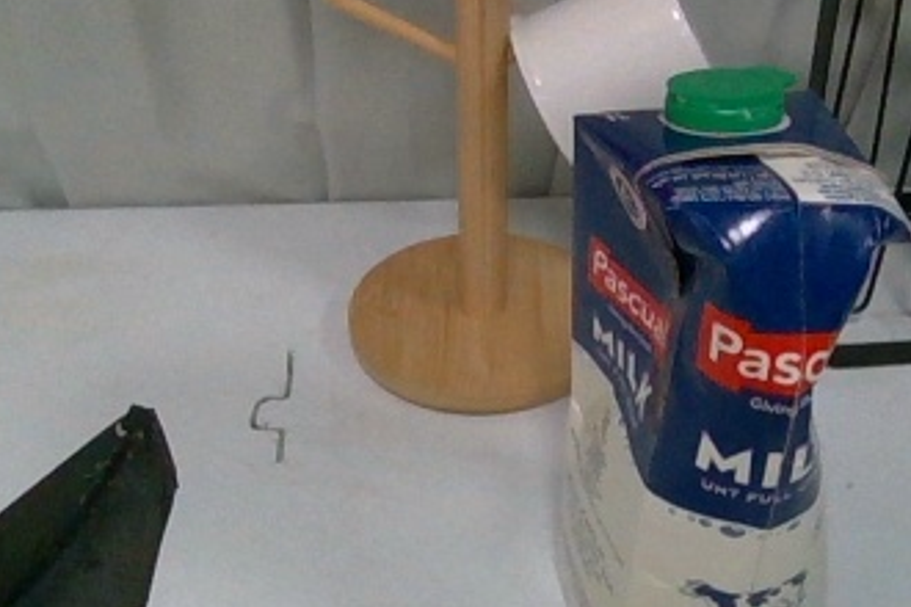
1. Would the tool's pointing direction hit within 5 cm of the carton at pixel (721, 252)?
Nope.
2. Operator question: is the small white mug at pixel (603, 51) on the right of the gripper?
Yep.
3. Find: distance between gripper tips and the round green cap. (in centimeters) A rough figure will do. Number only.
18
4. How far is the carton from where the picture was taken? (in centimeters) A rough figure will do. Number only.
24
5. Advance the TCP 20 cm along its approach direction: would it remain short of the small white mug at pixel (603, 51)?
Yep.
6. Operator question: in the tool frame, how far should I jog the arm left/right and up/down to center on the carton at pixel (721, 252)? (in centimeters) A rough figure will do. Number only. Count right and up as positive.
[4, -6]
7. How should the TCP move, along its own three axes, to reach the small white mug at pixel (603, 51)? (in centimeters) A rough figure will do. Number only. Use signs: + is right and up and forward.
[3, -9, 31]
